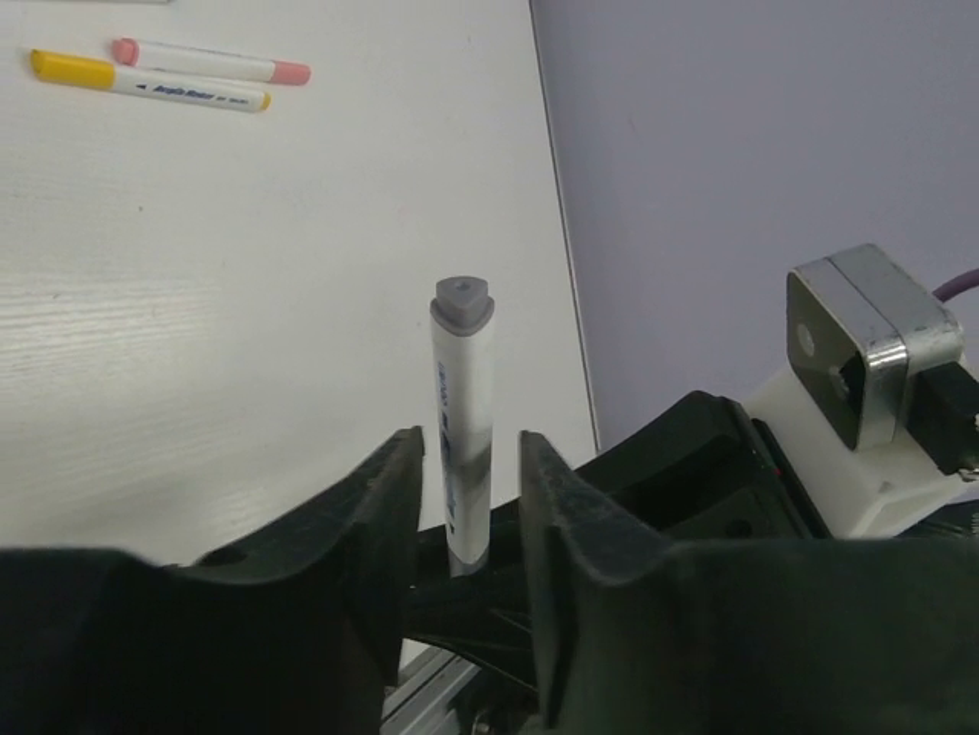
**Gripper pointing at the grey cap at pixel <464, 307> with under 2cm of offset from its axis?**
No

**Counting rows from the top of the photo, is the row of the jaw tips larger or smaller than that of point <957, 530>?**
Smaller

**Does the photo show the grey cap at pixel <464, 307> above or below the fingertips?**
Above

